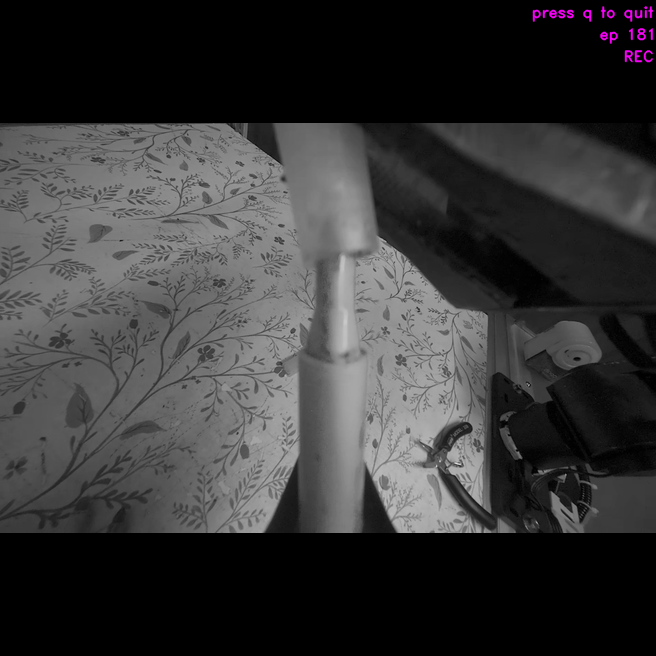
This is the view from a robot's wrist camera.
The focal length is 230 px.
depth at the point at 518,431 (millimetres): 281
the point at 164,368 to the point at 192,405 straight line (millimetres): 41
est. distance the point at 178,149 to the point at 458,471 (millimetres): 610
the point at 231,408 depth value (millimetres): 205
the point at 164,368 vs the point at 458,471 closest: point at 164,368
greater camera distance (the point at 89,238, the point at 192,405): point at 89,238
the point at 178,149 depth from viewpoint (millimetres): 397
